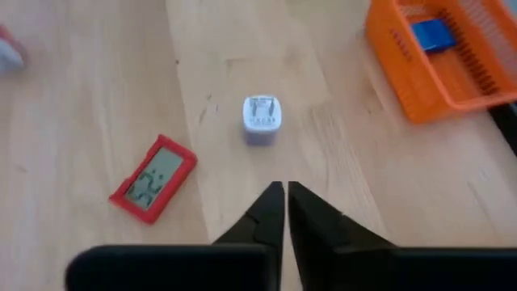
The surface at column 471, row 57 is 15 millimeters above the tabletop.
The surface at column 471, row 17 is 33 millimeters above the tabletop.
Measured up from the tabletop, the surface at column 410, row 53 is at 44 millimeters.
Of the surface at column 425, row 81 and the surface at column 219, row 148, the surface at column 425, row 81 is higher.
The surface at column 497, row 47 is 37 millimeters above the tabletop.
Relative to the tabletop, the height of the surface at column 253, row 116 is 32 millimeters.
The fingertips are 105 millimeters off the tabletop.
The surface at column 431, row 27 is 17 millimeters above the tabletop.
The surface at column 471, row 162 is 0 millimeters above the tabletop.
